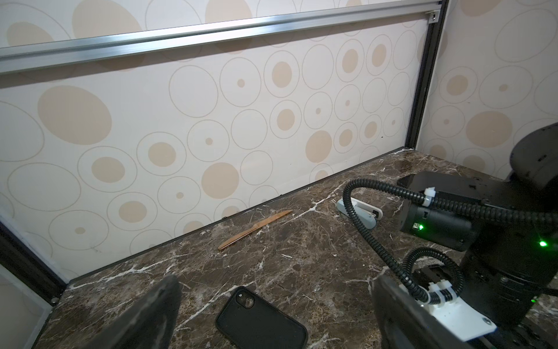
Between the thin wooden stick near (266, 222) and the spot at (238, 38), what's the distance? Answer: 408 mm
Tell me the distance between the camera and the thin wooden stick near (266, 222). Answer: It's about 524 mm away.
The spot at (174, 265) further away than the spot at (272, 150)? Answer: Nope.
Estimate the distance between the camera and the spot at (238, 38). Answer: Roughly 413 mm.
